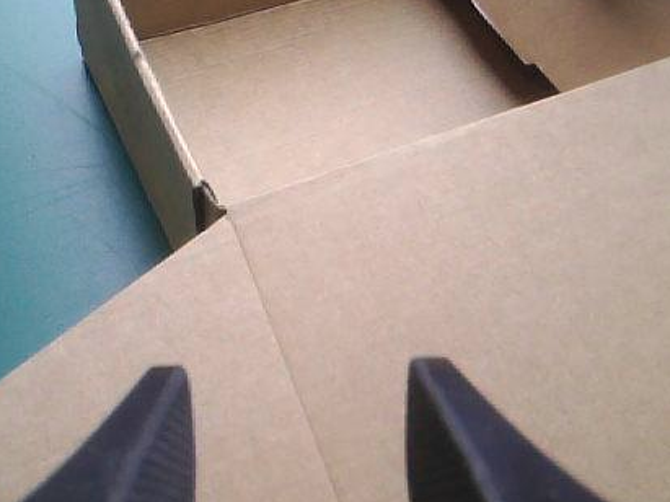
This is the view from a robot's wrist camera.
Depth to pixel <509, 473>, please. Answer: 8.6 centimeters
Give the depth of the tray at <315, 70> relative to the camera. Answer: 45.0 centimeters
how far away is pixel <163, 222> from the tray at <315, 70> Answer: 13.9 centimeters
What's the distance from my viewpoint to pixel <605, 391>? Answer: 25.9 centimeters
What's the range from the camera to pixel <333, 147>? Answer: 42.2 centimeters
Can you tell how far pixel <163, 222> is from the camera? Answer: 36.8 centimeters
